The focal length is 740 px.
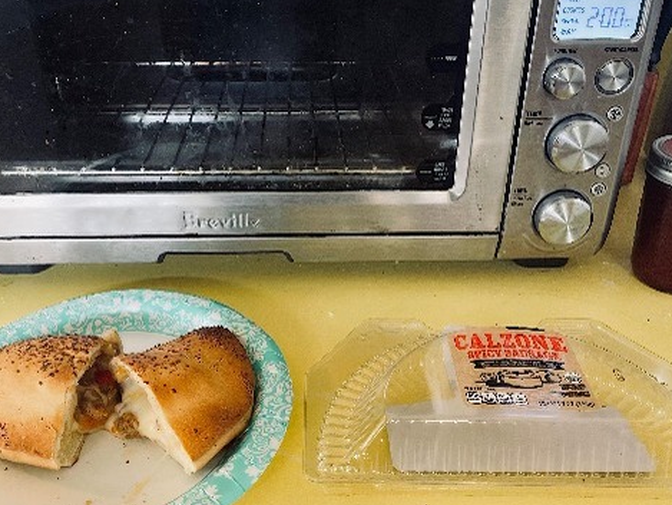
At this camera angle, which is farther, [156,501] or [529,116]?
[529,116]

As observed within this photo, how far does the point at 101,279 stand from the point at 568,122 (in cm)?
49

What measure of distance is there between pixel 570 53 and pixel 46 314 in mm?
516

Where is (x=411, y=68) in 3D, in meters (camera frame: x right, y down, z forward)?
(0.07, -0.16, 0.64)

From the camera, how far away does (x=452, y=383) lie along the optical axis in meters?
0.58

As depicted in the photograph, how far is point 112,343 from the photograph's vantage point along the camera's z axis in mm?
615

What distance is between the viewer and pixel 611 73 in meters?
0.64

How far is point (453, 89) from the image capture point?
2.13 feet

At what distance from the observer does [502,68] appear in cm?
63

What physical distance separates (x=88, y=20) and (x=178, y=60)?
81 millimetres

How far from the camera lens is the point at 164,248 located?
71cm

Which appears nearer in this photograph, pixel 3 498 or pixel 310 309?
pixel 3 498

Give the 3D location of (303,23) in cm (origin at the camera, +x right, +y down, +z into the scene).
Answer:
(-3, -19, 62)

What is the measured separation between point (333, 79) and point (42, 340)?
332 mm

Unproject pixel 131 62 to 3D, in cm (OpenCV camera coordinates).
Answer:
(-18, -17, 64)

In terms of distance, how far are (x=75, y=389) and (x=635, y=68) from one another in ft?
1.72

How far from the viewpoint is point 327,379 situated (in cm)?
62

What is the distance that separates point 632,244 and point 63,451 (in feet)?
2.01

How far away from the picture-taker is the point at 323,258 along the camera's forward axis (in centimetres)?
73

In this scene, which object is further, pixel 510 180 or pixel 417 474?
pixel 510 180

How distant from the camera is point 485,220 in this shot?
2.33 ft
